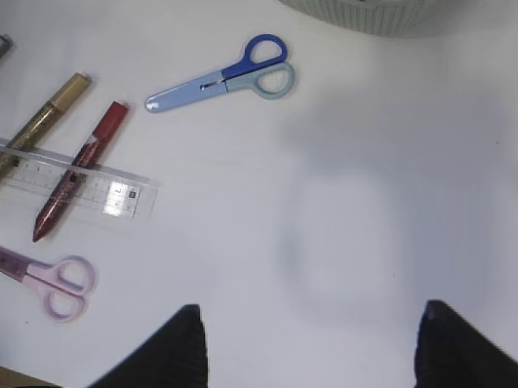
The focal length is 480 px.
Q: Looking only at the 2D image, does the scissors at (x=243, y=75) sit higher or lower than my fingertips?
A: In the 2D image, the scissors at (x=243, y=75) appears higher than the fingertips.
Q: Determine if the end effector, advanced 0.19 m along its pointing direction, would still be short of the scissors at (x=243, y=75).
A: Yes.
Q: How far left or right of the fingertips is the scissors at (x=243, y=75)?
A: Roughly 46 mm to the left.
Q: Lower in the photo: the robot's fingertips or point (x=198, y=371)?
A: Point (x=198, y=371) is lower in the photo.
